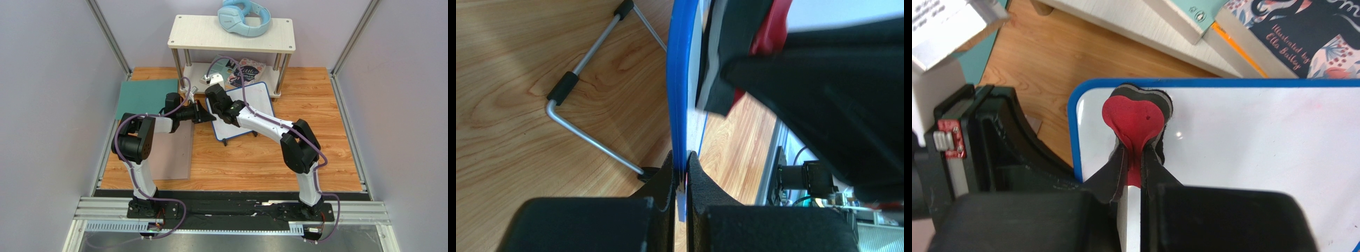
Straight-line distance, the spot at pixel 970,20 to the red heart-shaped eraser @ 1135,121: 85 millimetres.
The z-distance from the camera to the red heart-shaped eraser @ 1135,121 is 120 millimetres.
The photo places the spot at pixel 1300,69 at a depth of 183 millimetres.
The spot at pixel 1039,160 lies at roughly 145 millimetres from the camera.
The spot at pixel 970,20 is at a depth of 93 millimetres.
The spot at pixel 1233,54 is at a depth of 219 millimetres.
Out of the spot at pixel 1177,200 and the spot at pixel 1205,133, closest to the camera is the spot at pixel 1177,200.
